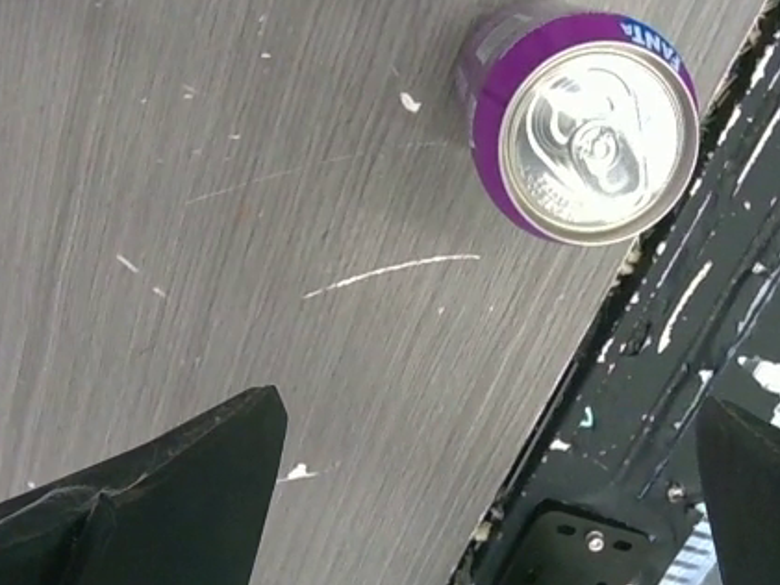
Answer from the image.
Do you need to move left to be aligned with the can? (yes/no)
Answer:
No.
How far does the arm still need to advance before the fingertips are even with the can?
Answer:
Approximately 80mm.
